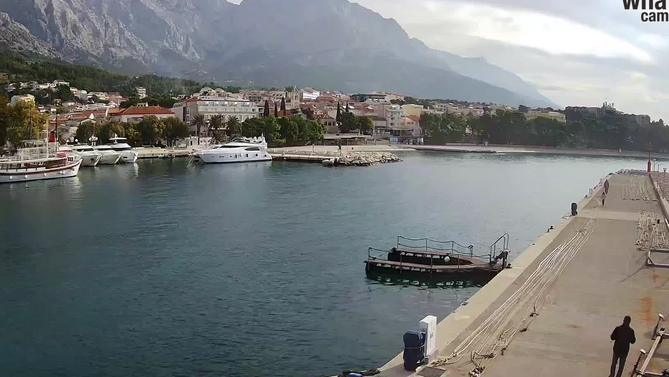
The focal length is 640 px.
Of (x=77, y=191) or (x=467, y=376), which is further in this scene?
(x=77, y=191)

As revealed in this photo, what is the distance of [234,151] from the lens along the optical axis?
232 ft

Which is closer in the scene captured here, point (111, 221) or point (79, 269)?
point (79, 269)

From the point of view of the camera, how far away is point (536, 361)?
364 inches

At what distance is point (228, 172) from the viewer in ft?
195

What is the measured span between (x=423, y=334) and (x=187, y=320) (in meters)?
7.68

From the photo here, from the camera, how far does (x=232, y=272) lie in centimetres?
2002

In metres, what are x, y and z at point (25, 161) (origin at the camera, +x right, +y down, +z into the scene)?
(-23.98, -2.06, 49.60)

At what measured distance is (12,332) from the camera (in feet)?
47.6

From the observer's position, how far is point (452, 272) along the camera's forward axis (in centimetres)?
1911

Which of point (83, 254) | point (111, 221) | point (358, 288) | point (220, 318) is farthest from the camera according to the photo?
point (111, 221)

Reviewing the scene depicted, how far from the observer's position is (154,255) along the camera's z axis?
73.6ft

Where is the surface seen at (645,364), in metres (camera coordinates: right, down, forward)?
(4.20, 2.38, 8.62)

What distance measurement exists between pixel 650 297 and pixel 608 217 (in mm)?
13126

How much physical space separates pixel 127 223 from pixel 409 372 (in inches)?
913

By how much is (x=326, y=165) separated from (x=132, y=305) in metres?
52.6

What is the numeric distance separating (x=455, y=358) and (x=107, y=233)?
20907 mm

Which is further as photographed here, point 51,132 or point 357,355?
point 51,132

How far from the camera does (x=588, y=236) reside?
2074 centimetres

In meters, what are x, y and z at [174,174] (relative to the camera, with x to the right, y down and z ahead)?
(-13.75, -1.17, 54.76)

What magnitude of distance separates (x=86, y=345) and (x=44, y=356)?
88 centimetres

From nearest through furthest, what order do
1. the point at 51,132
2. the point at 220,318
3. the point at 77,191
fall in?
the point at 220,318 → the point at 77,191 → the point at 51,132

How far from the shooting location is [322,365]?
1232cm
